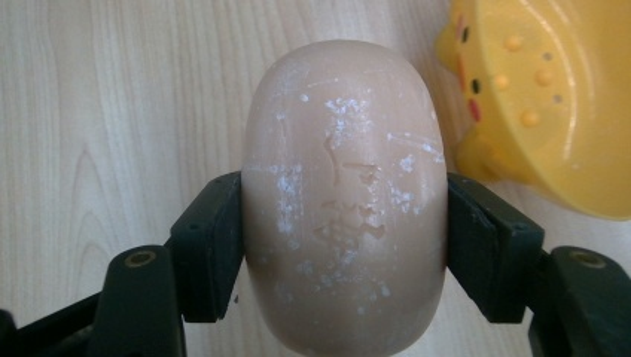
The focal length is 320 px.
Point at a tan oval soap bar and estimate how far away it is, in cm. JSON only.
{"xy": [344, 174], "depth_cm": 7.4}
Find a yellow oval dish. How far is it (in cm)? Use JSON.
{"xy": [537, 54], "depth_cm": 13.9}
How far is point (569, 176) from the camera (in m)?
0.13
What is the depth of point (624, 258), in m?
0.16
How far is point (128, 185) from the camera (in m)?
0.16
